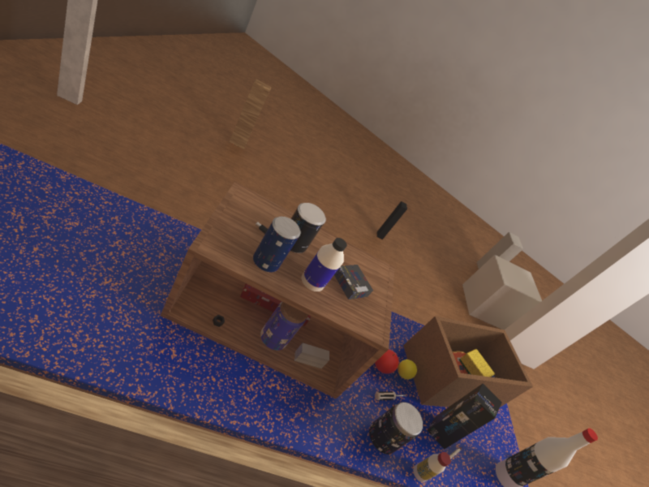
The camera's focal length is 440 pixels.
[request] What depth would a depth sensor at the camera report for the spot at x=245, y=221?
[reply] about 1.078 meters
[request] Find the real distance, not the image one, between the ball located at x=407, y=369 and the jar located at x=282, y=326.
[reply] about 0.437 meters
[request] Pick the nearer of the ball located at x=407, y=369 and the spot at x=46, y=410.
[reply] the spot at x=46, y=410
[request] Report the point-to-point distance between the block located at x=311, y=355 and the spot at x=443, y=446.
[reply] about 0.456 meters
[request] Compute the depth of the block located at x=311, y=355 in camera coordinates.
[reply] about 1.148 meters
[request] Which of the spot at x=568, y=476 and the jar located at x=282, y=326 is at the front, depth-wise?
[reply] the jar located at x=282, y=326
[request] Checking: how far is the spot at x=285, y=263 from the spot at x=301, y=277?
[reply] about 0.051 meters
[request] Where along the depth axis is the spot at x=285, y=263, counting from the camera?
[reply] about 1.045 meters
